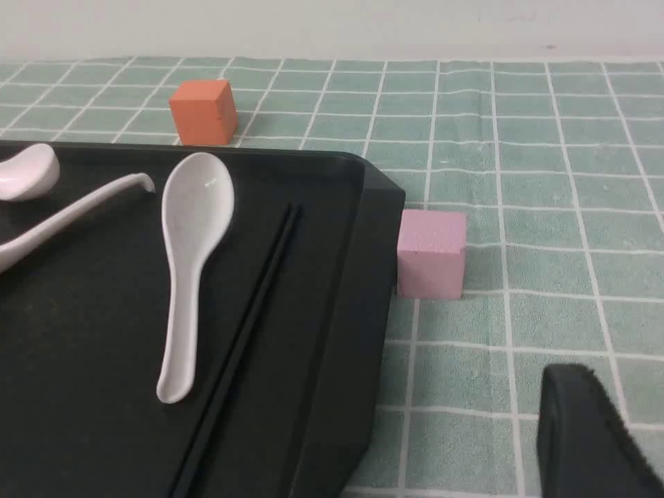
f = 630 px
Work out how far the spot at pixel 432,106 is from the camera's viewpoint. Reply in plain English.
The photo places the spot at pixel 432,106 at a depth of 50 cm.

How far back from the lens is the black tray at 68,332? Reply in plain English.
The photo places the black tray at 68,332 at a depth of 33 cm.

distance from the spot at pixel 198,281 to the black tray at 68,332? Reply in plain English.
The actual distance between the spot at pixel 198,281 and the black tray at 68,332 is close to 7 cm.

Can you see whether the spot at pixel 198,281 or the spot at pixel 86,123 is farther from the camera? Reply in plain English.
Between the spot at pixel 198,281 and the spot at pixel 86,123, the greater distance from the camera belongs to the spot at pixel 86,123.

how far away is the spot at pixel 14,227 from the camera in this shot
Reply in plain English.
The photo places the spot at pixel 14,227 at a depth of 40 cm.

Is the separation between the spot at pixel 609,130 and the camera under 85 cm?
Yes.

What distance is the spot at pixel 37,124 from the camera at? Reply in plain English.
Relative to the camera, the spot at pixel 37,124 sits at a depth of 53 cm.

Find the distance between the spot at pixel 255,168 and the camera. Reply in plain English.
The z-distance from the camera to the spot at pixel 255,168 is 42 cm.

